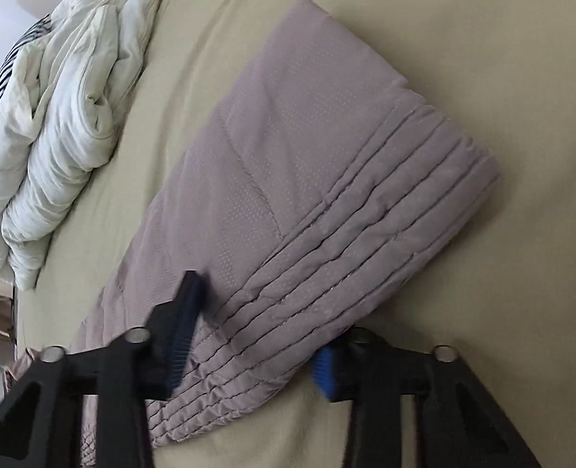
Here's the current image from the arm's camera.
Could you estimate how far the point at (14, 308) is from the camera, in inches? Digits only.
73.1
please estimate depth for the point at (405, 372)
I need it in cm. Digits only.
6.9
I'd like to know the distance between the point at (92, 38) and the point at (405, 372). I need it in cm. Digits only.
50.6
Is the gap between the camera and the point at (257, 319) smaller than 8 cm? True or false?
false
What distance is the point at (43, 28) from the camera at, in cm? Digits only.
31.9
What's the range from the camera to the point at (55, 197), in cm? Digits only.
33.9
